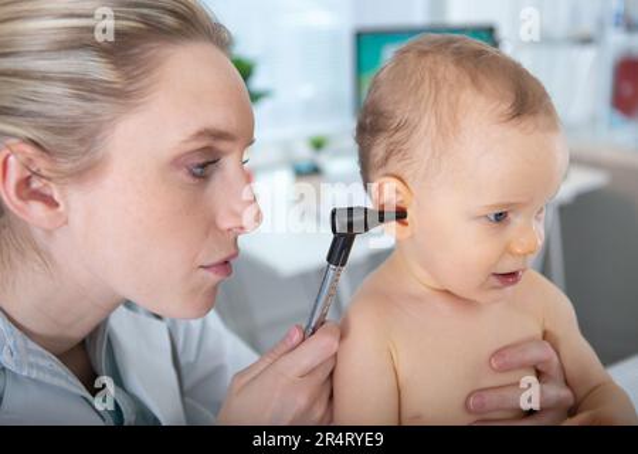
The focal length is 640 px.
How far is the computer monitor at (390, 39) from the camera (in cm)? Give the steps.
Edges: (354, 94), (495, 28)
Real size ≈ 27.5 cm
Size in pixels = √((495 - 354)² + (94 - 28)²) = 156 px
Depth = focal length · real size / size in pixels = 640 · 27.5 / 156 = 112.8 cm
